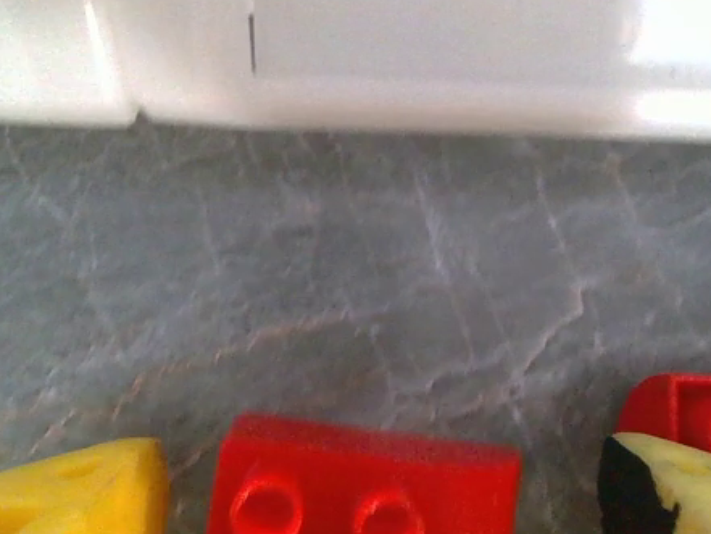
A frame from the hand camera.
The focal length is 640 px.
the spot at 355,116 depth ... 0.08 m.
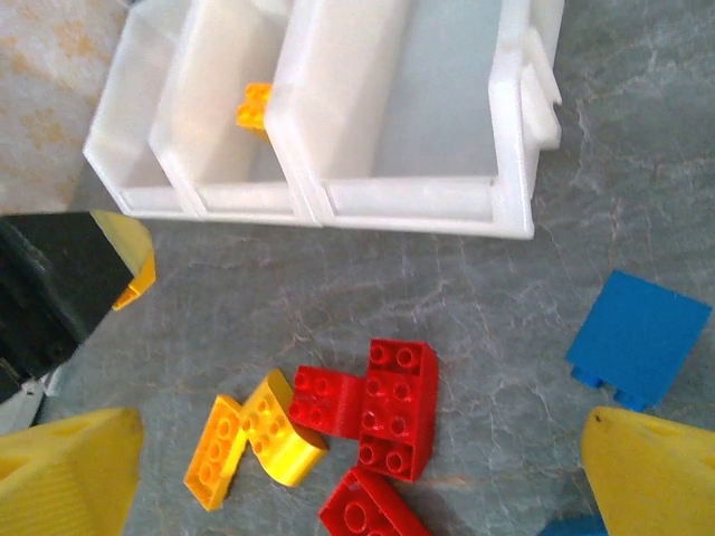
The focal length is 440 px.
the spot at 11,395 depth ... 0.16 m.
